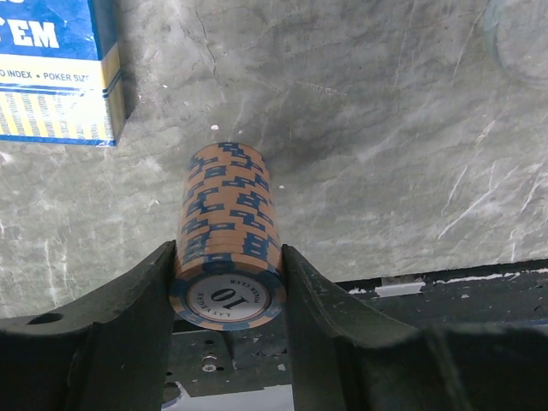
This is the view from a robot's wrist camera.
Depth estimate for the spot at pixel <343, 106>, please. (in cm)

About 15.5 centimetres from the camera.

In the actual world, the spot at pixel <25, 294> is how far from the spot at pixel <519, 233> (cm)?

Best guess: 29.6 centimetres.

what's the real distance the spot at pixel <278, 138> to the spot at pixel <122, 22>
(in cm)

I'd say 7.5 centimetres.

Which is nearer to us in this shot, the spot at pixel <157, 290> or the spot at pixel <25, 294>?

Should be the spot at pixel <157, 290>.

Given the spot at pixel <519, 233> and the spot at pixel <278, 138>, return the one farther from the camera.

The spot at pixel <519, 233> is the farther one.

